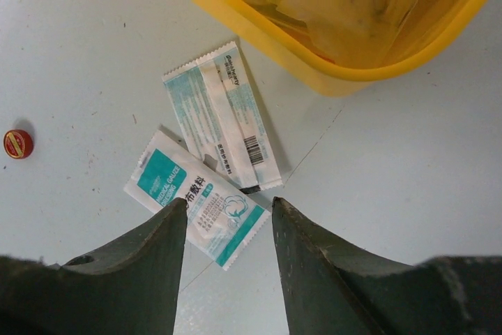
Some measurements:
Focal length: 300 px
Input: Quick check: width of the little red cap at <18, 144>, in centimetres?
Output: About 2.7 cm across.
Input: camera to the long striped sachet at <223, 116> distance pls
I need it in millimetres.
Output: Roughly 209 mm.
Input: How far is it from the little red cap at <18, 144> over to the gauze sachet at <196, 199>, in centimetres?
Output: 16.9 cm
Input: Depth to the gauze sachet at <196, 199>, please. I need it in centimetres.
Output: 22.3 cm from the camera.
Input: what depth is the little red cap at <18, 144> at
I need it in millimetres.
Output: That's 258 mm.
